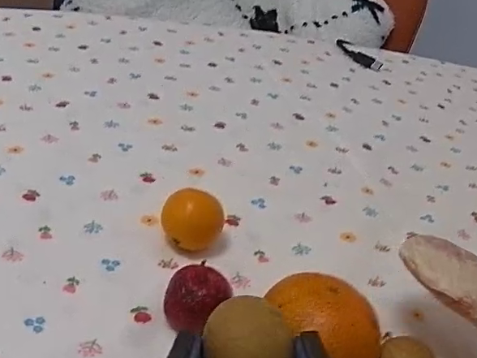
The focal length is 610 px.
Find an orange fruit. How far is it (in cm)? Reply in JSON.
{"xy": [191, 215], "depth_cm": 23.8}
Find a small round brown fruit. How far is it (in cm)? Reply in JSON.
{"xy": [246, 333], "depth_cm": 15.0}
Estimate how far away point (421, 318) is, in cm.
24.4
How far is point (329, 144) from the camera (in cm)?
35.4
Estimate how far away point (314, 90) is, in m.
0.416
